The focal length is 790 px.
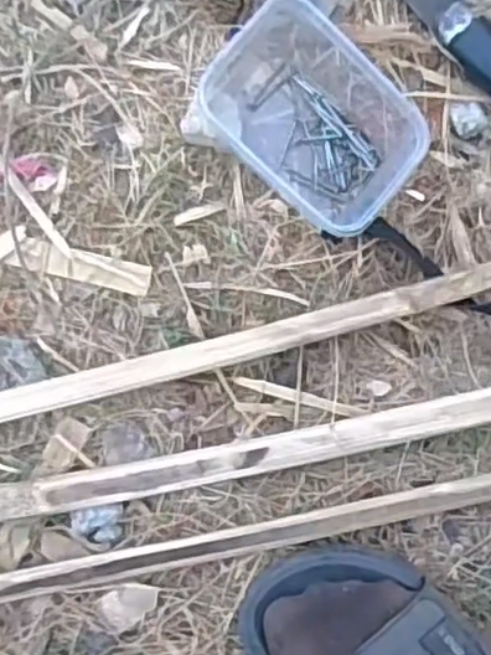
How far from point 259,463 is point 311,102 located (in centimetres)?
20.2

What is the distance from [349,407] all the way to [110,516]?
0.489ft

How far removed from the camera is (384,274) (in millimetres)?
454

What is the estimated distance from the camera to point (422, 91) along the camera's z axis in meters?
0.454

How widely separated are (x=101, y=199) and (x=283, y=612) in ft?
0.820

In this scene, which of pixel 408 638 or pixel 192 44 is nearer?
pixel 408 638

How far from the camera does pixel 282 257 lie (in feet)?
1.493

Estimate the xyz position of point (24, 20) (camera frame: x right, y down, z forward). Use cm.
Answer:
(-11.4, -16.0, 45.9)

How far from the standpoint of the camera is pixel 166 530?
18.13 inches

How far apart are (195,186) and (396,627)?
10.53 inches

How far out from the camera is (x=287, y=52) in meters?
0.450

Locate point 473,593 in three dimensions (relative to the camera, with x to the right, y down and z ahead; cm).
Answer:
(13.8, 16.2, 45.5)

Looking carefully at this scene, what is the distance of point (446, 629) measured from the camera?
1.374 feet

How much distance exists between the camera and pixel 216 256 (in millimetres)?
456

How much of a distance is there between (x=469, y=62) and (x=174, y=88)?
0.163 metres

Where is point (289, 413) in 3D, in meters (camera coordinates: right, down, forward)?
(0.027, 0.051, 0.465)

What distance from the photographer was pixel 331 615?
0.426 meters

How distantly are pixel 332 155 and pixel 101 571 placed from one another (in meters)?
0.266

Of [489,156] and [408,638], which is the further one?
[489,156]

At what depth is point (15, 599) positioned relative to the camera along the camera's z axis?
1.538ft

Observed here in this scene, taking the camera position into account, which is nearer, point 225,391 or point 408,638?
point 408,638
